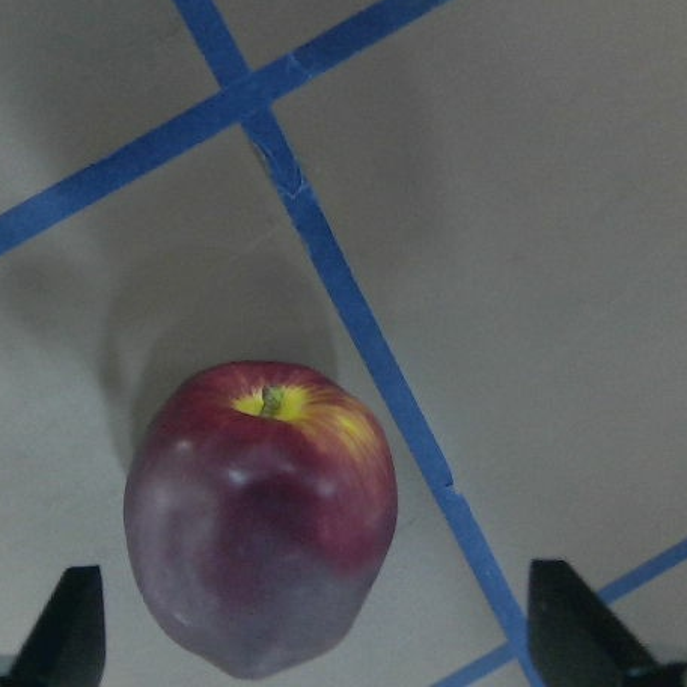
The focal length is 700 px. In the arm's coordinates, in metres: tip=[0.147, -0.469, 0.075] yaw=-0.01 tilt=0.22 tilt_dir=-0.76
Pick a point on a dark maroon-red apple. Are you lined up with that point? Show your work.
Dark maroon-red apple: at (261, 505)
Spot straight below the gripper: (290, 525)
Error right in the picture ≈ -0.007 m
Error up in the picture ≈ 0.005 m
Picture right, in the arm's axes = (cos(yaw), sin(yaw)) = (cos(-0.01), sin(-0.01)) = (1.000, -0.010)
Picture up, in the arm's axes = (-sin(yaw), cos(yaw)) = (0.010, 1.000)
Move = error right · picture right + error up · picture up = -0.007 · (1.000, -0.010) + 0.005 · (0.010, 1.000) = (-0.007, 0.005) m
Goal = tip + move = (0.147, -0.469) + (-0.007, 0.005) = (0.140, -0.464) m
Length of the move = √((-0.007)² + 0.005²) = 0.009 m
Lined up (within 0.02 m)? 0.009 < 0.02, so yes
